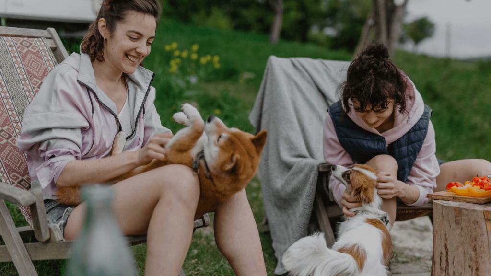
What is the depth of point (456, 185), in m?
1.78
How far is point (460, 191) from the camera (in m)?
1.63
